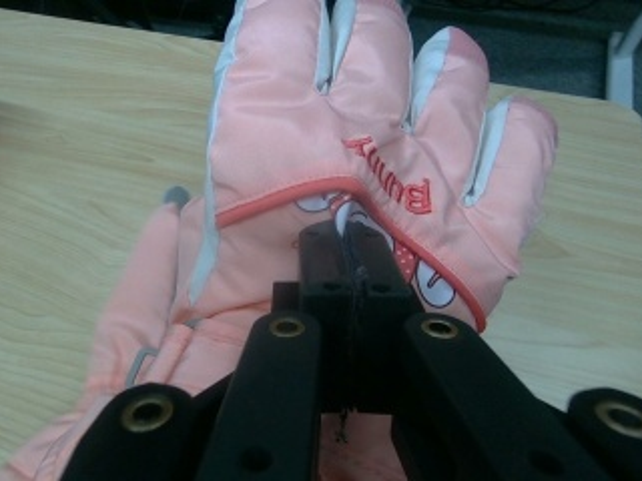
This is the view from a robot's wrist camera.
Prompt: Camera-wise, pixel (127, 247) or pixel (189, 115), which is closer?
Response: Out of pixel (127, 247) and pixel (189, 115), closest to the camera is pixel (127, 247).

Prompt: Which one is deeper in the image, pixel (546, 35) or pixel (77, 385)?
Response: Of pixel (77, 385) and pixel (546, 35), the one farther from the camera is pixel (546, 35).

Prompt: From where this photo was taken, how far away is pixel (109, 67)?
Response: The camera sees pixel (109, 67) at a depth of 44.8 cm.

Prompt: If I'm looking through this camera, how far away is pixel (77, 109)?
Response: The depth of pixel (77, 109) is 40.7 cm.

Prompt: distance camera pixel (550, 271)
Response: Looking through the camera, pixel (550, 271) is about 29.9 cm away.

